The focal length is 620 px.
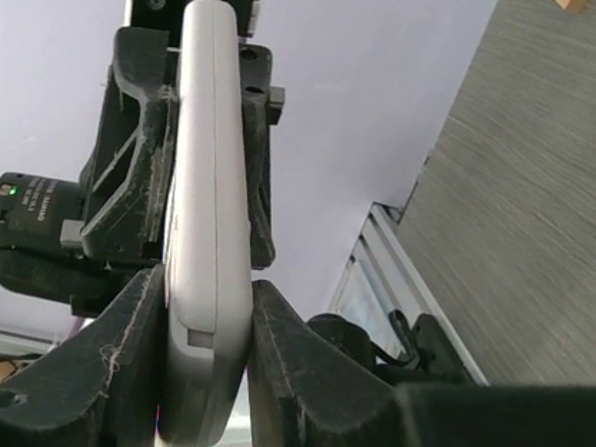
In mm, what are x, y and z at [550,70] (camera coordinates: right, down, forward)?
(187, -115, 488)

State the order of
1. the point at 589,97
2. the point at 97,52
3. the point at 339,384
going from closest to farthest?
the point at 339,384, the point at 589,97, the point at 97,52

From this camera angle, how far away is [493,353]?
471 millimetres

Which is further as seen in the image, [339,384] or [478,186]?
[478,186]

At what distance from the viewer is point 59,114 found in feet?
2.102

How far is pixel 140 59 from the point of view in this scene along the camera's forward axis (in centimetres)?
23.5

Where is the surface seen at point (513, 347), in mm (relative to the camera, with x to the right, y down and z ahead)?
(148, 86, 452)

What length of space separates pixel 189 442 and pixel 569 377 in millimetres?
333

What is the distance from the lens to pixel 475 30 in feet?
2.196

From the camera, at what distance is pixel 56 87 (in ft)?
2.059

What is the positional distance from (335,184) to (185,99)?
577mm

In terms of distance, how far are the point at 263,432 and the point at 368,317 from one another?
59.0 centimetres

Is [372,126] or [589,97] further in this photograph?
[372,126]

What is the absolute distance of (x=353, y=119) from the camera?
69.6cm

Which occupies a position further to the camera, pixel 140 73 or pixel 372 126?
pixel 372 126

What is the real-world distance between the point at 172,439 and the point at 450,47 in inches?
24.53

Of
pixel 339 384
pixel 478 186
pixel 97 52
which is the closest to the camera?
pixel 339 384

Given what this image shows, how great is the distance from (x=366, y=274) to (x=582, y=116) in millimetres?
328

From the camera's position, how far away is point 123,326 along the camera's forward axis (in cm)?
10.4

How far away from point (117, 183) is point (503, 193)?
1.212ft

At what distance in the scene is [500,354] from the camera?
46.3 centimetres

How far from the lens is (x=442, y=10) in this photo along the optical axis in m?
0.655

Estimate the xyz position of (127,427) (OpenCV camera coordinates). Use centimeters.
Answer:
(-2.5, 2.9, 8.6)
